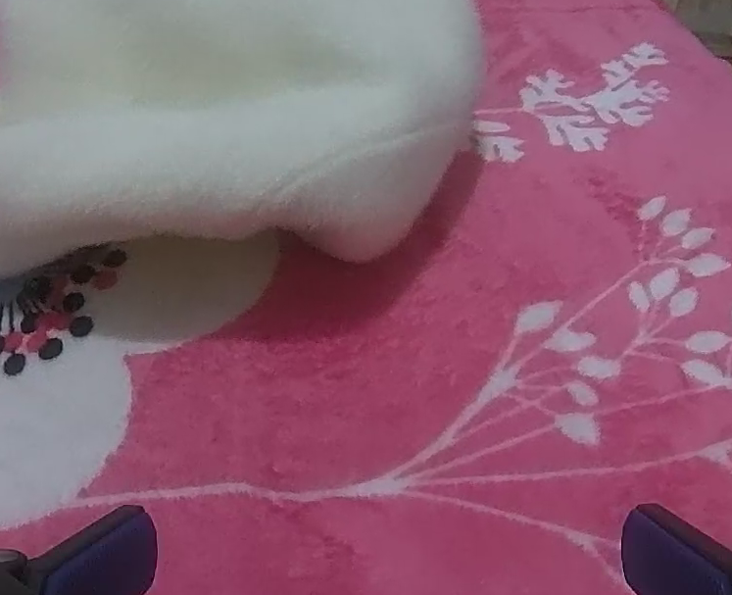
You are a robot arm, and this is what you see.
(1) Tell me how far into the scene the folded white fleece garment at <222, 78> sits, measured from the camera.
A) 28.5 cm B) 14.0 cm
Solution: A) 28.5 cm
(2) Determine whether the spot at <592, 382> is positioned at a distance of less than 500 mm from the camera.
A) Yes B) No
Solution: A) Yes
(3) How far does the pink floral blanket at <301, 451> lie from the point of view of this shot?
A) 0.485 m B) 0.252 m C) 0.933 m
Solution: B) 0.252 m
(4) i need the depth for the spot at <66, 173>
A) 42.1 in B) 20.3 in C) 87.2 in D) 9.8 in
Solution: D) 9.8 in
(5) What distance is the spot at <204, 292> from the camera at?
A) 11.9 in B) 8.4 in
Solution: A) 11.9 in
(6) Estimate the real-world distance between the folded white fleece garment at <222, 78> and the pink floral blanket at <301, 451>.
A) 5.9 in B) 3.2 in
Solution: A) 5.9 in
